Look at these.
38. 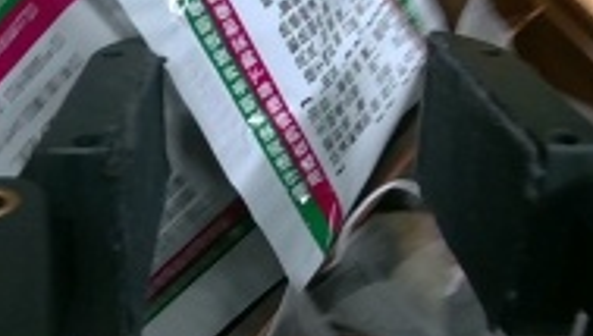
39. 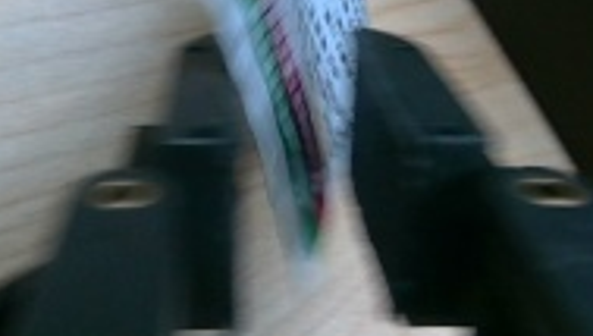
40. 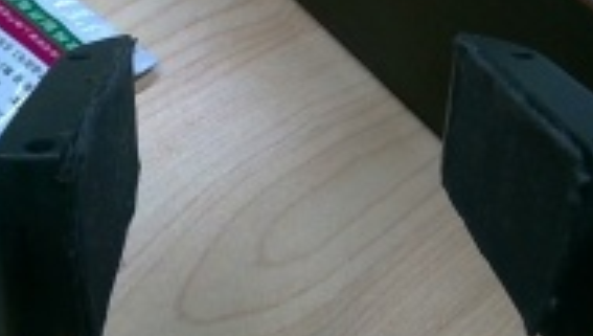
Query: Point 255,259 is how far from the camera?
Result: Approx. 15.6 centimeters
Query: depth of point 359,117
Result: Approx. 17.6 centimeters
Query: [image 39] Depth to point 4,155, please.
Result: Approx. 12.1 centimeters
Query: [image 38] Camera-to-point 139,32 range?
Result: Approx. 11.0 centimeters
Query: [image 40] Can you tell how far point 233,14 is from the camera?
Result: Approx. 18.8 centimeters
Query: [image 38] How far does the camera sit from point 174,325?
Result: Approx. 12.8 centimeters
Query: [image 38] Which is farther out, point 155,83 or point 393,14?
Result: Point 393,14
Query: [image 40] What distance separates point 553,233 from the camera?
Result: Approx. 8.1 centimeters
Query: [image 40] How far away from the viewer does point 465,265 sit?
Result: Approx. 16.1 centimeters
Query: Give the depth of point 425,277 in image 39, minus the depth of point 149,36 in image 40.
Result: -9.5 centimeters
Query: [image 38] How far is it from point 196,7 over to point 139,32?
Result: Approx. 1.1 centimeters
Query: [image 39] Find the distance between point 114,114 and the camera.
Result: Approx. 13.4 centimeters
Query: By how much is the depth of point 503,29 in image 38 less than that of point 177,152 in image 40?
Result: 2.3 centimeters
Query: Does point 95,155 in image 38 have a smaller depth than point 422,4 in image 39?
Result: Yes
